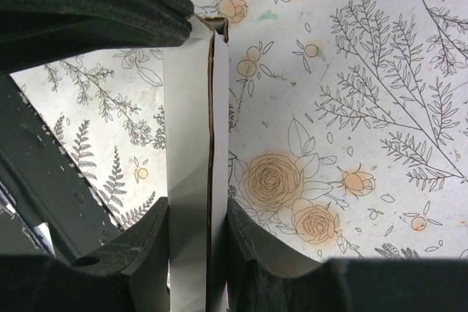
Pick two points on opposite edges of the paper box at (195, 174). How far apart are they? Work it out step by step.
Real span ≈ 2.4 cm
Endpoints: (167, 174), (226, 174)
Apparent span = 226 - 167 = 59 px
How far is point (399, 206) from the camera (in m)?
0.200
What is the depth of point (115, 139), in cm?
22.4
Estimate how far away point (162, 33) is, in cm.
9.0
